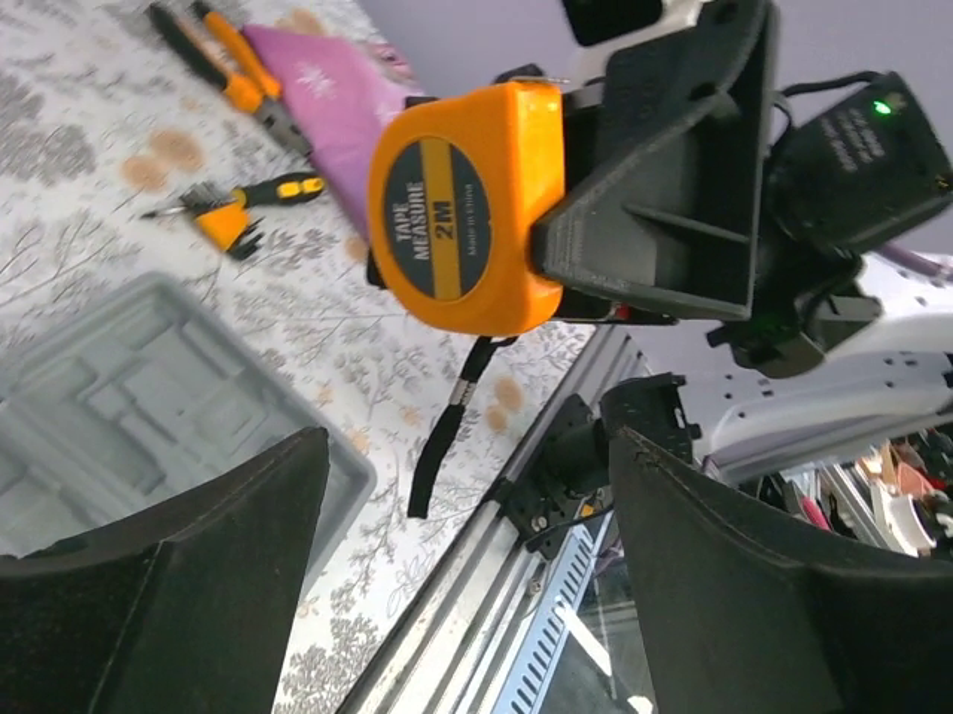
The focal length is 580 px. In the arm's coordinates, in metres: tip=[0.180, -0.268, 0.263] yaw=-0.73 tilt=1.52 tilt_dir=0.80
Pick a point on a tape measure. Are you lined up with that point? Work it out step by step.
Tape measure: at (468, 170)
Going straight down, the gripper lands at: (149, 610)
Offset right in the picture ≈ -0.032 m (as if seen from straight overhead; perspective puts the point's pixel right of the landing spot)
Offset up in the picture ≈ 0.042 m
Picture right, in the arm's axes = (cos(yaw), sin(yaw)) = (cos(-0.73), sin(-0.73)) = (0.745, -0.667)
Picture up, in the arm's axes = (-sin(yaw), cos(yaw)) = (0.667, 0.745)
Move = offset right × picture right + offset up × picture up = -0.032 × (0.745, -0.667) + 0.042 × (0.667, 0.745) = (0.004, 0.053) m
Target = tip + move = (0.180, -0.268) + (0.004, 0.053) = (0.184, -0.215) m
Distance to move = √(0.004² + 0.053²) = 0.053 m
Lined up (within 0.02 m)? 0.053 ≥ 0.02, so no
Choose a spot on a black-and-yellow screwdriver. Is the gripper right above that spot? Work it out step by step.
Black-and-yellow screwdriver: at (300, 186)
Going straight down, the gripper lands at: (149, 610)
Offset right in the picture ≈ 0.005 m
Offset up in the picture ≈ 0.325 m
Picture right, in the arm's axes = (cos(yaw), sin(yaw)) = (cos(-0.73), sin(-0.73)) = (0.745, -0.667)
Picture up, in the arm's axes = (-sin(yaw), cos(yaw)) = (0.667, 0.745)
Move = offset right × picture right + offset up × picture up = 0.005 × (0.745, -0.667) + 0.325 × (0.667, 0.745) = (0.221, 0.239) m
Target = tip + move = (0.180, -0.268) + (0.221, 0.239) = (0.401, -0.029) m
Distance to move = √(0.221² + 0.239²) = 0.326 m
Lined up (within 0.02 m)? 0.326 ≥ 0.02, so no
